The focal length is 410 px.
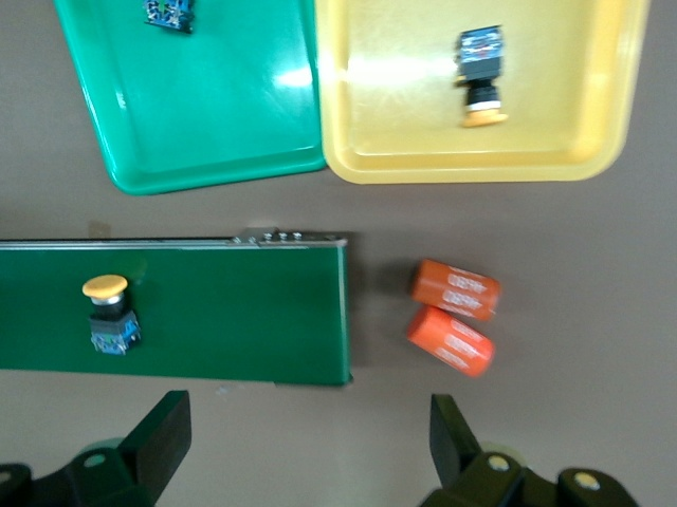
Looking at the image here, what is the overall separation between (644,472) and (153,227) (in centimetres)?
64.9

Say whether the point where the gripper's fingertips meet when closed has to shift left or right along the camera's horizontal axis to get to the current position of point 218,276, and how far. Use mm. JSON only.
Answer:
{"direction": "left", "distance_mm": 110}

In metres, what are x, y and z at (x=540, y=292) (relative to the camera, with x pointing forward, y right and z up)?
(0.434, 0.212, -0.039)

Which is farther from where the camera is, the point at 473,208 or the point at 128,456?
the point at 473,208

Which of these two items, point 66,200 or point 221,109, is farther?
point 66,200

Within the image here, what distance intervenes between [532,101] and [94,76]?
43.3 centimetres

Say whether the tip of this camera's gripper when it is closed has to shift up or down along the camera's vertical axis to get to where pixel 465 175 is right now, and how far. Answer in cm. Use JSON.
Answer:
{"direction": "up", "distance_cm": 13.4}

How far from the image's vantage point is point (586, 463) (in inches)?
19.34

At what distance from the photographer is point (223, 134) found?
42.9 cm

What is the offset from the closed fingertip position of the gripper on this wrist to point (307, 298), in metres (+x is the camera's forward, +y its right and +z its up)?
(0.235, -0.022, 0.018)

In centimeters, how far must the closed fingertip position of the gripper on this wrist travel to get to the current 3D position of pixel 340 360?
25.8

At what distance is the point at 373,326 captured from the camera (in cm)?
47.6

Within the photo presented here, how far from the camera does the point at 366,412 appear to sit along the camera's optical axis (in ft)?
1.687

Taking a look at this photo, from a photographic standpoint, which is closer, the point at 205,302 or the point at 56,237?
the point at 205,302

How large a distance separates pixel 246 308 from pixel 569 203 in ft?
1.105

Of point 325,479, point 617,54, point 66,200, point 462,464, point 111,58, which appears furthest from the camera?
point 325,479

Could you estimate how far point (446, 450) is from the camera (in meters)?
0.124

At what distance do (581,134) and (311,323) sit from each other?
311 mm

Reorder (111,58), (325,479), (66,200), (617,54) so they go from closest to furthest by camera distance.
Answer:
(617,54) < (111,58) < (66,200) < (325,479)

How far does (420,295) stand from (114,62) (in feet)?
1.303

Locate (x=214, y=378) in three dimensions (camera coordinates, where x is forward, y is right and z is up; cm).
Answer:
(44.1, -13.7, -13.4)

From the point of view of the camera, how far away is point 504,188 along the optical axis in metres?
0.406

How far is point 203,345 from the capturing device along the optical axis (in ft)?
1.416

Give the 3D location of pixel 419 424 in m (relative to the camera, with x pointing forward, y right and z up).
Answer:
(0.509, 0.097, -0.211)

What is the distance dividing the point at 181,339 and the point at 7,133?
1.035 ft

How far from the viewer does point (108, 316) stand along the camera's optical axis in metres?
0.415

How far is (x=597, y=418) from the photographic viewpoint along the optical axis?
470 millimetres
